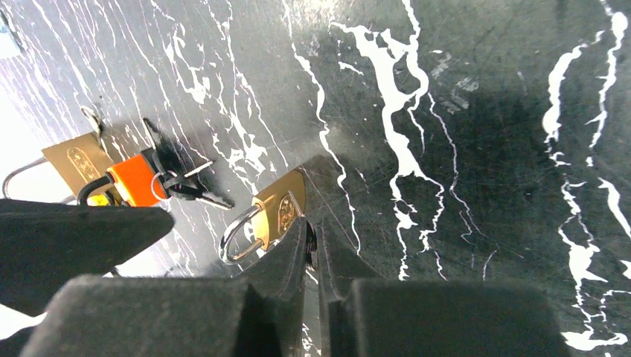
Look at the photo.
* **the surface at (599, 50) camera distance (centimetres):** 8.4
* **the surface at (599, 50) ↔ the surface at (571, 201) distance (centimetres):** 4.7
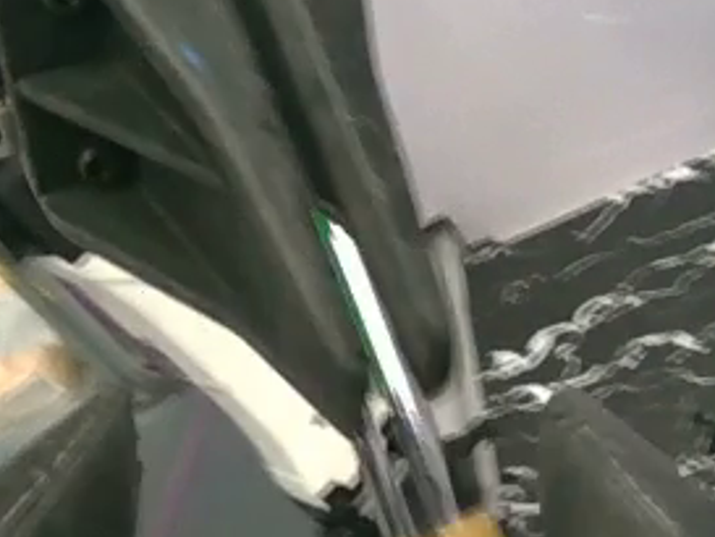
* **the surface at (271, 17) camera distance (centimetres):** 15.2
* **the surface at (409, 333) ↔ the surface at (454, 527) distance (centimetres):** 2.4
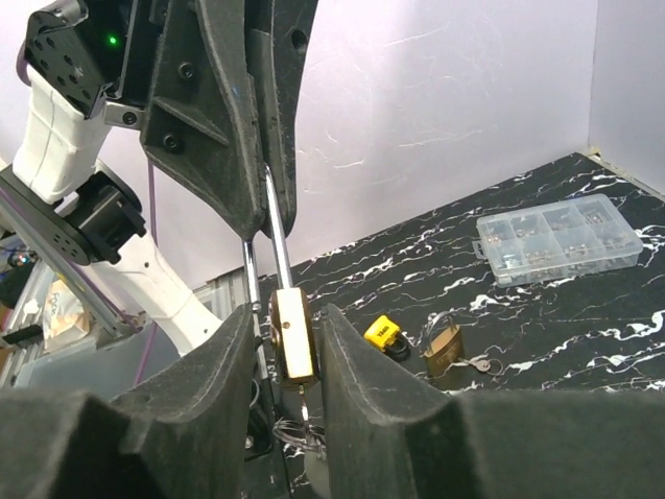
* **the surface at (559, 77) camera distance (centimetres):** 86.7
* **the surface at (352, 321) ↔ the surface at (647, 213) distance (centimetres):** 50.5
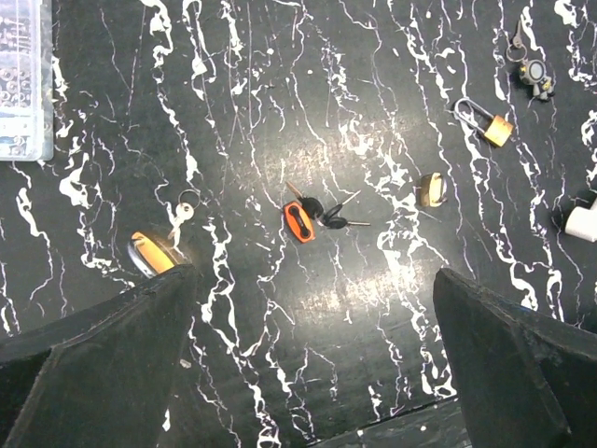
* **the surface at (539, 194) camera distance (centimetres):** 47.4
* **the surface at (394, 28) ↔ the surface at (227, 397) distance (centimetres):** 46.1
